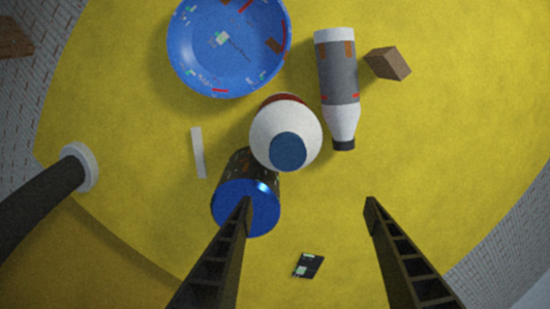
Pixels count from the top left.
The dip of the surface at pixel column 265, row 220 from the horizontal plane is 0°.
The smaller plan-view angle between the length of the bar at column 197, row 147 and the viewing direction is 2°.
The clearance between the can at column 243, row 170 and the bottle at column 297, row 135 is 1.3 centimetres.
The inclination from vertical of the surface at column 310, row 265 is 90°.
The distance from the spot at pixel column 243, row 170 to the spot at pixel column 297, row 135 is 8.6 centimetres.
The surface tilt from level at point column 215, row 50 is 0°.
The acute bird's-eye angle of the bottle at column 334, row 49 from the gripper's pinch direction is 82°.
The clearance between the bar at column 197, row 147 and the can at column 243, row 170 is 3.1 centimetres.
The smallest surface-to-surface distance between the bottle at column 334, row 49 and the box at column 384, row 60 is 1.7 centimetres.
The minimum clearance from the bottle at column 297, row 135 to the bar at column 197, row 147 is 7.8 centimetres.
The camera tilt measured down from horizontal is 70°.
